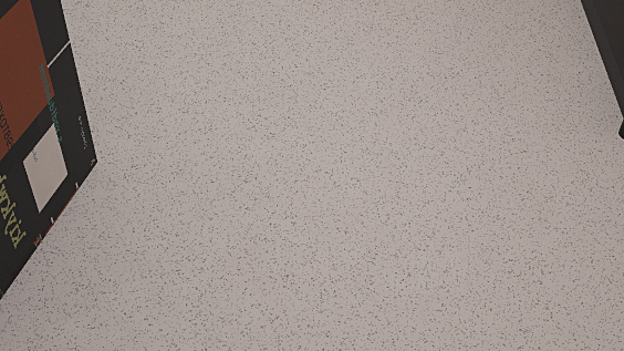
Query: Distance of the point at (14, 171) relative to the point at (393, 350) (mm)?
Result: 226 mm.
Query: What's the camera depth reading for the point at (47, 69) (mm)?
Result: 469 mm.
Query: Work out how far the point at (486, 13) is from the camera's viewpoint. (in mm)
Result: 688 mm.
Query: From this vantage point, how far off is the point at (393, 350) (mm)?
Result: 458 mm.
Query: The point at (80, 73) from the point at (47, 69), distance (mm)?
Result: 151 mm.
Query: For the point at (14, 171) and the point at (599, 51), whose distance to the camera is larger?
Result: The point at (599, 51).
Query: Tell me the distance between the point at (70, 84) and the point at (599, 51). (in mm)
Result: 404 mm.
